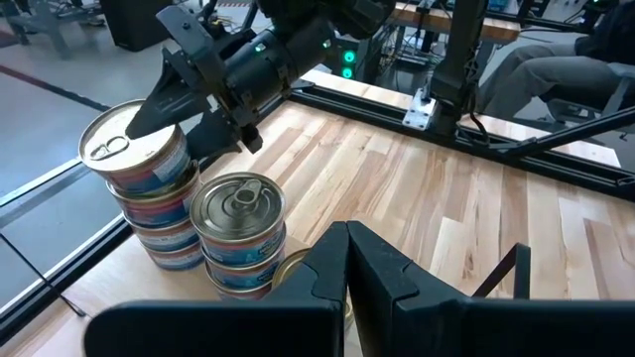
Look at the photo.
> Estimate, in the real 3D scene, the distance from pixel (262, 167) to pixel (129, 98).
2.47 m
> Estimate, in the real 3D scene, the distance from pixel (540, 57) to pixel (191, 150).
1.78 m
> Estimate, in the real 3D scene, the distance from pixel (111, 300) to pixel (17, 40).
4.25 m
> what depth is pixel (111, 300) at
0.39 m
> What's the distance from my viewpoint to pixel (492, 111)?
1.72 m
